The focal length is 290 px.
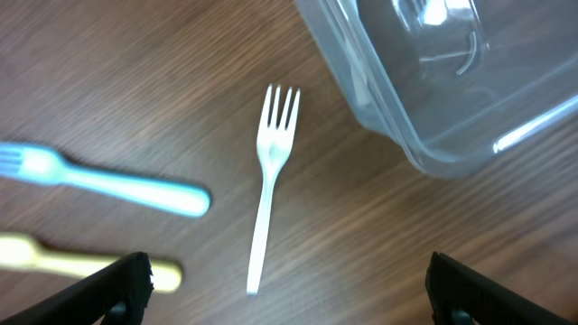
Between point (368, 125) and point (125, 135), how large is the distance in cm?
18.0

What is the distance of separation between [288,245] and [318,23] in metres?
0.17

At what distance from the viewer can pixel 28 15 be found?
19.4cm

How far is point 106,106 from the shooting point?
20.8 centimetres

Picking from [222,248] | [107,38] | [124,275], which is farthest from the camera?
[222,248]

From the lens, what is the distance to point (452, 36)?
21.3 centimetres

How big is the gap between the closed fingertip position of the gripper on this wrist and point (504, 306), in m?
0.06

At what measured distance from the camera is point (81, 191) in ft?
0.72

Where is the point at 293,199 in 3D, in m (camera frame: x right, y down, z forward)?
(0.003, 0.029, 0.230)

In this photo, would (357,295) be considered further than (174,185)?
Yes

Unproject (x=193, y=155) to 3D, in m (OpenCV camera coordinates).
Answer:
(-0.072, -0.006, 0.219)

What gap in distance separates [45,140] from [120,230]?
8.4cm

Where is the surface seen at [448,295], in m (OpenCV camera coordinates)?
(0.045, 0.037, 0.082)

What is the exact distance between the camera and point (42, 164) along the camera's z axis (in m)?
0.21

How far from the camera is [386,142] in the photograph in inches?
8.90

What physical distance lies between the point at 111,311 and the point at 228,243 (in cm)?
15.8

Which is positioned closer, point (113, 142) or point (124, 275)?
point (124, 275)

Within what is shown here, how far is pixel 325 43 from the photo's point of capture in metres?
0.21

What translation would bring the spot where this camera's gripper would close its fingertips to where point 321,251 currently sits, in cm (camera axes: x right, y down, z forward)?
(2.7, 3.9, 14.6)

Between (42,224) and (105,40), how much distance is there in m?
0.15

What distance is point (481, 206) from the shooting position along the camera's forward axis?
0.793 ft

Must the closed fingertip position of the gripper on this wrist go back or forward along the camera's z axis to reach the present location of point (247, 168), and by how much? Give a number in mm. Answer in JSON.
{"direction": "forward", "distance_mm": 128}

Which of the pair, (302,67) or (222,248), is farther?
(222,248)

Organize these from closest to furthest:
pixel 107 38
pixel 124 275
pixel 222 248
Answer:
pixel 124 275 → pixel 107 38 → pixel 222 248

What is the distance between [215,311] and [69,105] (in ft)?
0.64

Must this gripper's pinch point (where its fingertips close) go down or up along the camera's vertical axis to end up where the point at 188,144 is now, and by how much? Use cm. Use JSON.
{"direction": "up", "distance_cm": 4.8}

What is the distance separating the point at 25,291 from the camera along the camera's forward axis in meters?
0.23
